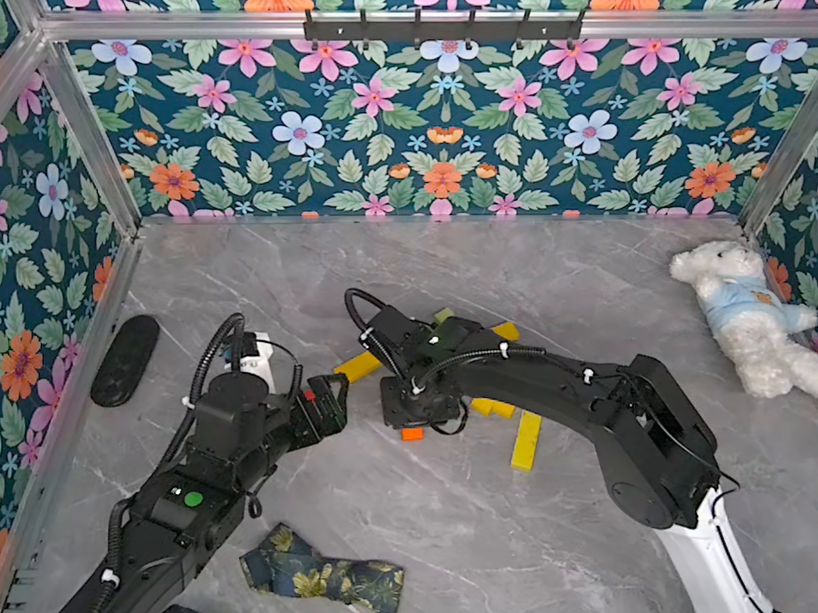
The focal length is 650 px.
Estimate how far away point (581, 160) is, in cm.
116.5
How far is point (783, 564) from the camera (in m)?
0.84
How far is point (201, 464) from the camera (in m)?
0.61
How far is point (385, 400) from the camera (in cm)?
85.7
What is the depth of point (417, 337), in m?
0.77
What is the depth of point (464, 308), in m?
1.10
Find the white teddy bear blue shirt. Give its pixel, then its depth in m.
(755, 328), 0.964 m
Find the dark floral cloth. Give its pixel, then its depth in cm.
(284, 562), 80.7 cm
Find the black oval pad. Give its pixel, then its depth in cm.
(132, 341), 101.9 cm
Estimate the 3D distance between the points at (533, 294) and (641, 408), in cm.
52.4
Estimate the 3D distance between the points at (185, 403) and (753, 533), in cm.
75.0
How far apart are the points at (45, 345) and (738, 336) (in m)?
1.05
